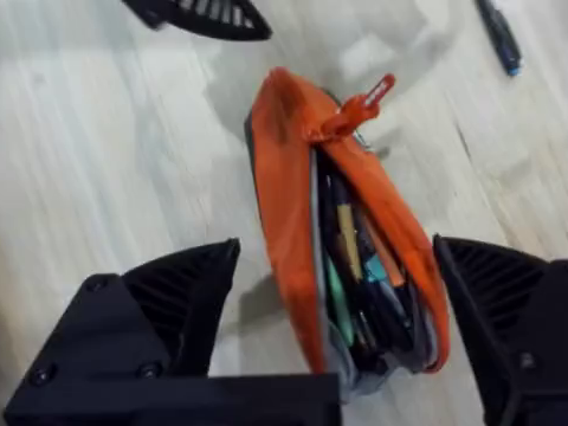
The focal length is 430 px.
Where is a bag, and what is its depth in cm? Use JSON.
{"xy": [308, 153], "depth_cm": 25.7}
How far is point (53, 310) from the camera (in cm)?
34.4
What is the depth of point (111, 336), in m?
0.116
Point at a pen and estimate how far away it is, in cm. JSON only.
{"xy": [499, 33], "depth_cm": 35.6}
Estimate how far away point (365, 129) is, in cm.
35.6
